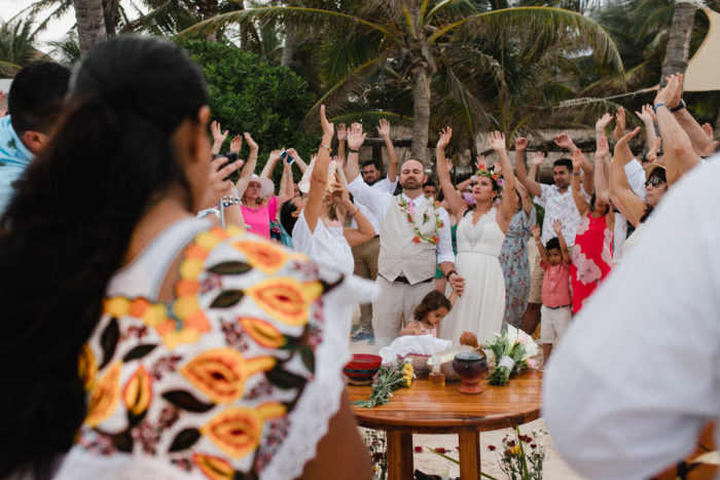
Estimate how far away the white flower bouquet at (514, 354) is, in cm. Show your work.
Opposite edges: (506, 324), (506, 383)
Actual span ≈ 30.3 cm
Span in pixels = 383 - 324 = 59 px
Focal length ≈ 610 px
Depth = focal length * actual span / span in pixels = 610 * 30.3 / 59 = 313.3 cm
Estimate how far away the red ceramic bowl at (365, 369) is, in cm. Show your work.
Opposite edges: (343, 367), (380, 367)
Actual span ≈ 17.3 cm
Span in pixels = 380 - 343 = 37 px
Depth = focal length * actual span / span in pixels = 610 * 17.3 / 37 = 285.2 cm
